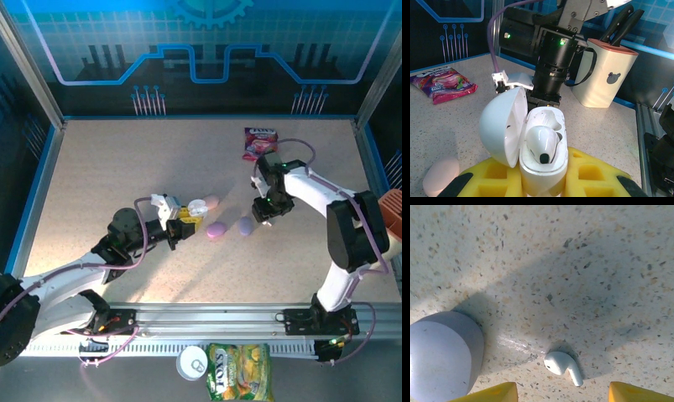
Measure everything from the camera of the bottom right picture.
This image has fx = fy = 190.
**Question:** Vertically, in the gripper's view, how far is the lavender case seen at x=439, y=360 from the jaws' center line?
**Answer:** 9 millimetres up.

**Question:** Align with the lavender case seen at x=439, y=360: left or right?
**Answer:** Left.

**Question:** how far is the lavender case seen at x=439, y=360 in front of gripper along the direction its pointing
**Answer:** Approximately 12 millimetres.

